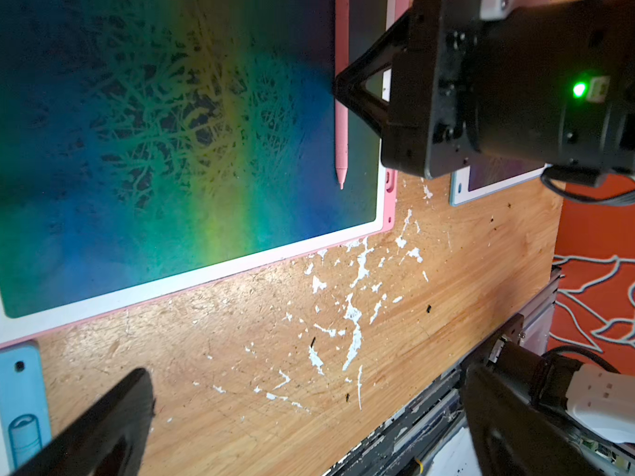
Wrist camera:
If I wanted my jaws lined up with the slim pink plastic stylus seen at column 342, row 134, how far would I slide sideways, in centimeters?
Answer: 2.5 right
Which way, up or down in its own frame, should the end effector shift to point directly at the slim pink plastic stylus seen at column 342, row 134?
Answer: up
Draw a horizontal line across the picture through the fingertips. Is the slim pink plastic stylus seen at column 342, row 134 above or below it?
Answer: above
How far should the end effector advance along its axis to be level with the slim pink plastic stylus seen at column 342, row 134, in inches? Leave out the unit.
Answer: 6.5
